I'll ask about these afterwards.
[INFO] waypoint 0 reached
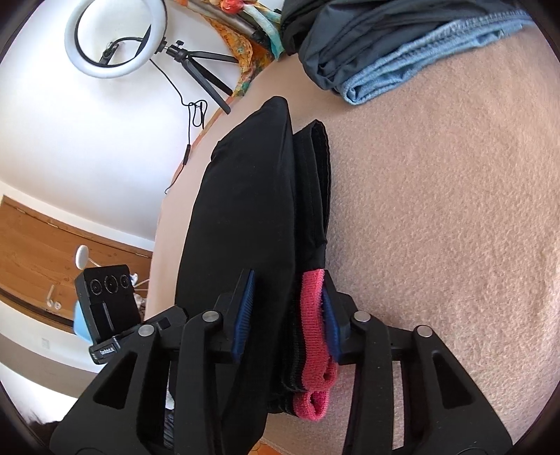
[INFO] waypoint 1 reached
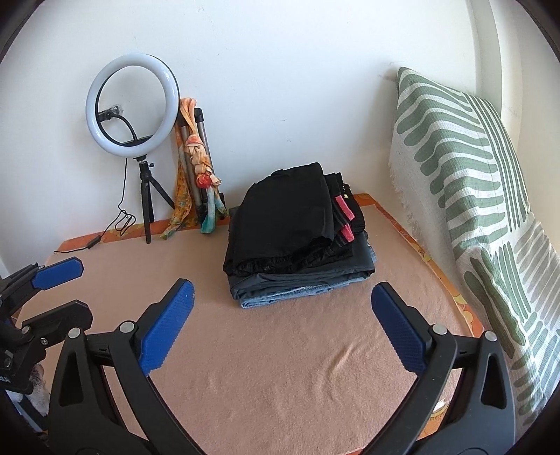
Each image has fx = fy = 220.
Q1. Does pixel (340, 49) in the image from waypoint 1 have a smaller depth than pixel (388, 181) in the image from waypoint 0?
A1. no

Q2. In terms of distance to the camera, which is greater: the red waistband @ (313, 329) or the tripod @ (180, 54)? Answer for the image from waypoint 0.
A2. the tripod

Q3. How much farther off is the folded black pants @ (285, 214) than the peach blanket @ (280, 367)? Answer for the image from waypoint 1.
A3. 125 mm

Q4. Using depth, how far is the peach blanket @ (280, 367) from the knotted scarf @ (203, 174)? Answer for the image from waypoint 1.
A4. 384 mm

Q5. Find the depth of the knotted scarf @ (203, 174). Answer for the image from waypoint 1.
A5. 428 mm

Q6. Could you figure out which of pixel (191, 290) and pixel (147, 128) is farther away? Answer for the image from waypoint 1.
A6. pixel (147, 128)

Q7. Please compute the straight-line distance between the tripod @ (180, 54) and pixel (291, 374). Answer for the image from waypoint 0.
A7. 504 mm

